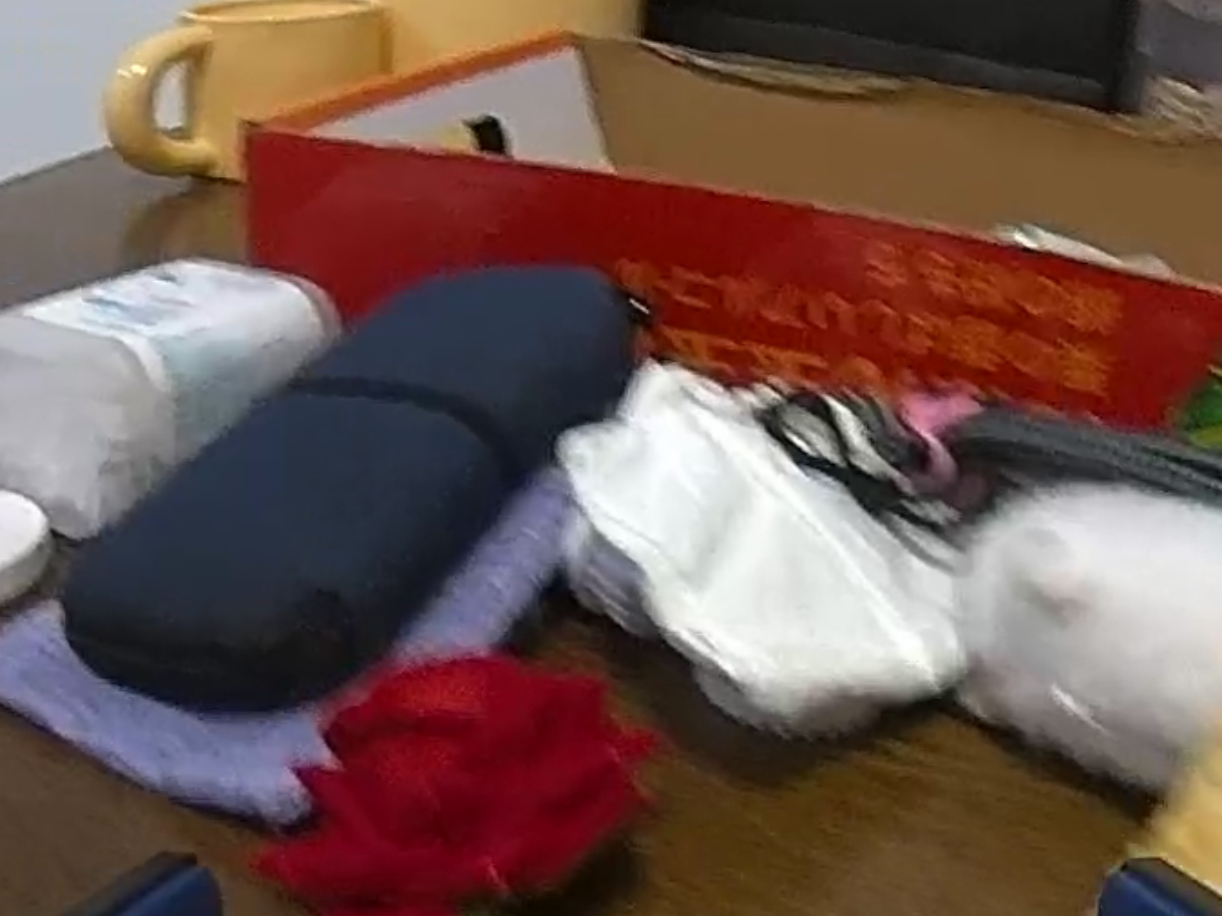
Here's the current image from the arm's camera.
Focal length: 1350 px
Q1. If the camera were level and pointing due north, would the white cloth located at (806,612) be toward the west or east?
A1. east

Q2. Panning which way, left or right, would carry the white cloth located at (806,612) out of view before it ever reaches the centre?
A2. left

